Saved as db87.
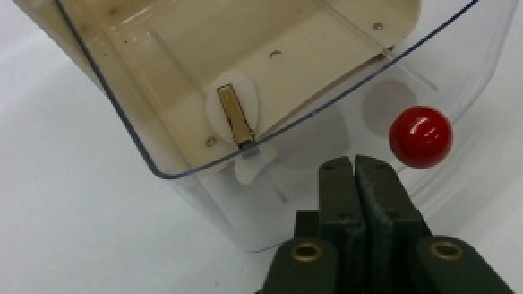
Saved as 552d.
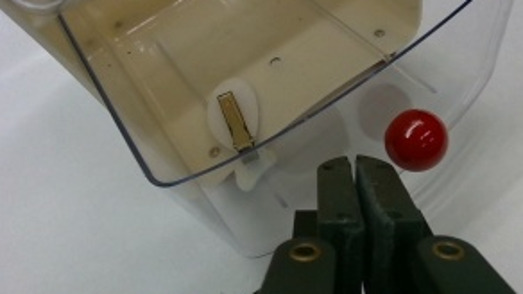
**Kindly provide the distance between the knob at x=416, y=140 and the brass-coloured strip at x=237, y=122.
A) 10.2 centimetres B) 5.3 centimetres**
A)

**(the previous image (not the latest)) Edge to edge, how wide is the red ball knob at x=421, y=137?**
1.5 centimetres

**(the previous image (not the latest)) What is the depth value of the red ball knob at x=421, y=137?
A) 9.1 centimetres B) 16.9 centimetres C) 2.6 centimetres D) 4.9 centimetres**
A)

